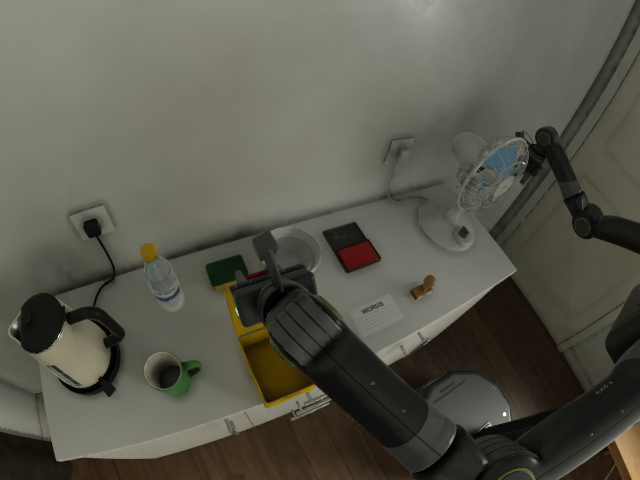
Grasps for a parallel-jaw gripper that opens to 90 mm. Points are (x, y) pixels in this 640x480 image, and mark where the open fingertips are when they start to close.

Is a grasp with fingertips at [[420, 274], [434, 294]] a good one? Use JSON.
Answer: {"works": true}

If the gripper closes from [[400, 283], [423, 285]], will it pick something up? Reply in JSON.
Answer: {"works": false, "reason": "finger_hits_object"}

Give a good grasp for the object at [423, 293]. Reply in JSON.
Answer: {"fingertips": [[415, 284], [436, 286]]}

